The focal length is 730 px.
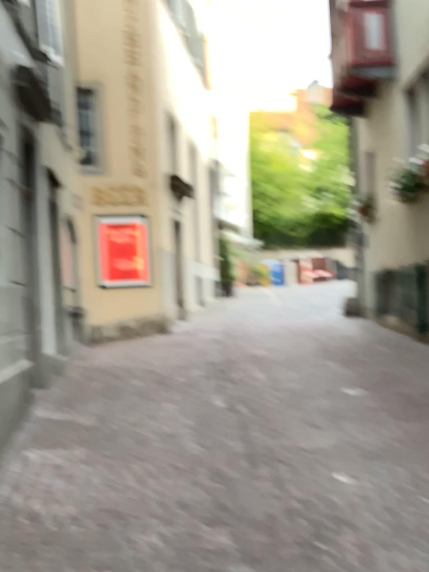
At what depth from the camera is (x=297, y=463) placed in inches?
186

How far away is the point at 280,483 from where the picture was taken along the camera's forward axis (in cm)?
434

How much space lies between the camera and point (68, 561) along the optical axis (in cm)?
326

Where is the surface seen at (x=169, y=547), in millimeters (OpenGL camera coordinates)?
(-216, -1259, -3415)

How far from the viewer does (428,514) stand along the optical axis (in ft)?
12.2

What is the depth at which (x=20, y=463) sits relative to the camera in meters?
4.75

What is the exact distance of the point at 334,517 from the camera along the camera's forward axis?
148 inches

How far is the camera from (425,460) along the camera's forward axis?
4604mm

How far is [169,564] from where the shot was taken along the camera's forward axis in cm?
323

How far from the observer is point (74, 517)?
3813 mm
